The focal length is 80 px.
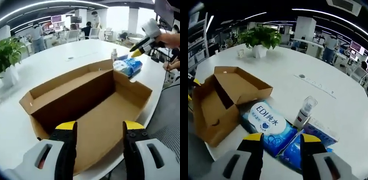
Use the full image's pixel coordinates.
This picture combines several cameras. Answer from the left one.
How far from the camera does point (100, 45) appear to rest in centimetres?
84.2

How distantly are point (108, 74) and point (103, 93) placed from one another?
0.234 feet

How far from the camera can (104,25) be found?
3.995m

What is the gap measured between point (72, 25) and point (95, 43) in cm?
191.5

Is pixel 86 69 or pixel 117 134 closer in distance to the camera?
pixel 117 134

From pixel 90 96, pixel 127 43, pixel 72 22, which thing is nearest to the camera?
pixel 90 96

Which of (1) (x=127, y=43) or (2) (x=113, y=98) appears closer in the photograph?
(2) (x=113, y=98)

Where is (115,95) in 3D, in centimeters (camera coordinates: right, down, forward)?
(9.7, 2.1, 30.2)

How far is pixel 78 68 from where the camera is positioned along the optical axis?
0.367m

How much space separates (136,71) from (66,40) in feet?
8.546

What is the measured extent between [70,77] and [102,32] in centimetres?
435.8

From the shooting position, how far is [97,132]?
207mm

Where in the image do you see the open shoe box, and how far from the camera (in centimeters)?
[98, 113], 25.2 centimeters

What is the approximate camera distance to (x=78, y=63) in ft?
1.659

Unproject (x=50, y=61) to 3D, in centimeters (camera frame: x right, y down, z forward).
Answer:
(-31.0, -21.5, 56.4)

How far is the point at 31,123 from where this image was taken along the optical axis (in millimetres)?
138

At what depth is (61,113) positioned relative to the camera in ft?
0.689

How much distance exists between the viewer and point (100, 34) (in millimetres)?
3229
